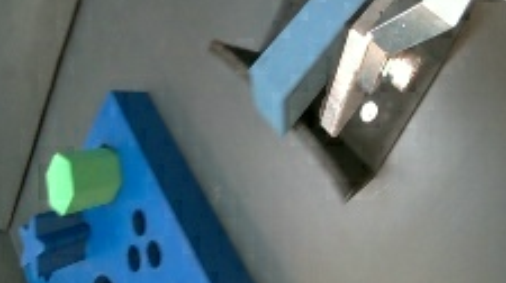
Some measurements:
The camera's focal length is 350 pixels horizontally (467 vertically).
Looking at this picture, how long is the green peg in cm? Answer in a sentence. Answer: At its longest, the green peg measures roughly 6.1 cm.
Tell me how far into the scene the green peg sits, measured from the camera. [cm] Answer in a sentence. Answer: The range from the camera to the green peg is 29.7 cm.
